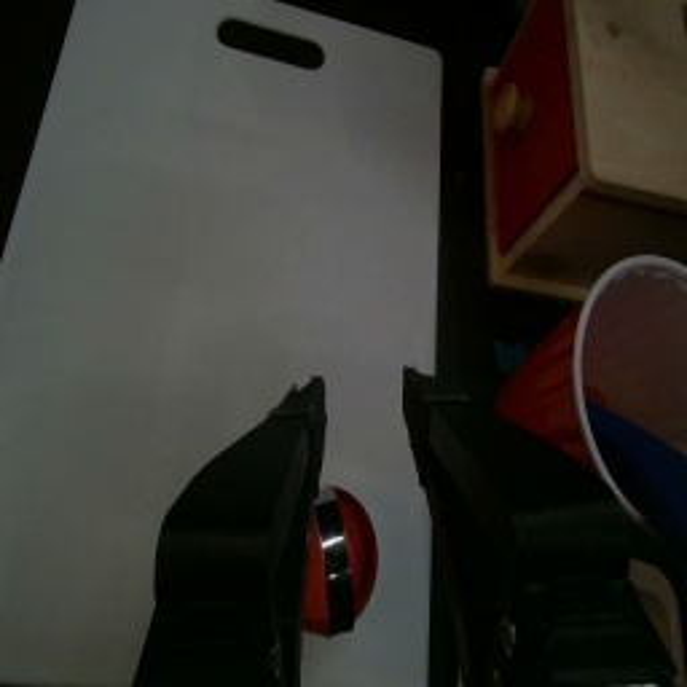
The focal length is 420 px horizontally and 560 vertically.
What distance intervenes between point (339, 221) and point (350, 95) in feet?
0.259

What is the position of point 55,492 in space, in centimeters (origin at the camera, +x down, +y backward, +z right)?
(5.8, -21.6, -14.8)

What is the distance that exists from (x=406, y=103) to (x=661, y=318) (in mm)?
195

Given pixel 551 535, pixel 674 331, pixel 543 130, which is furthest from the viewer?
pixel 543 130

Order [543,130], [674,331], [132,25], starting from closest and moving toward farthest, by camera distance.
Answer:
[674,331] → [543,130] → [132,25]

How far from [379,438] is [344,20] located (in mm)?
239

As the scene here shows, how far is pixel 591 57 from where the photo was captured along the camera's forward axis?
0.696 feet

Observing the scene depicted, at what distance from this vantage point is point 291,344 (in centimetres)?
25.1

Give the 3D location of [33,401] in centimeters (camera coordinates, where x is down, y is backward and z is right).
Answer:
(2.3, -22.5, -16.6)

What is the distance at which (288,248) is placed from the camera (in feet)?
0.872

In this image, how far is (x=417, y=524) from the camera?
0.783ft

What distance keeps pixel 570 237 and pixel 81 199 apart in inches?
11.49

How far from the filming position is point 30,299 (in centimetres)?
23.7

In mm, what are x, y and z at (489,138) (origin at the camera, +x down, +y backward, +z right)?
(-112, -303, 108)

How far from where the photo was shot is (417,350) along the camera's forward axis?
26.3cm

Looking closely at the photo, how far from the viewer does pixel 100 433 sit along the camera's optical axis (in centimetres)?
22.5

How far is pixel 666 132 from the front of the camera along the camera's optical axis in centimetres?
20.7

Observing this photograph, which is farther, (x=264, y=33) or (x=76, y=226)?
(x=264, y=33)

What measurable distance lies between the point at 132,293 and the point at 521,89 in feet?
0.857

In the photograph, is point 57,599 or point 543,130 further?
point 543,130

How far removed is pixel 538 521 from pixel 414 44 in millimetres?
321

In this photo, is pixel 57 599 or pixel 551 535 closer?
pixel 551 535

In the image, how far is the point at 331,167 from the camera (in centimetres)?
28.5
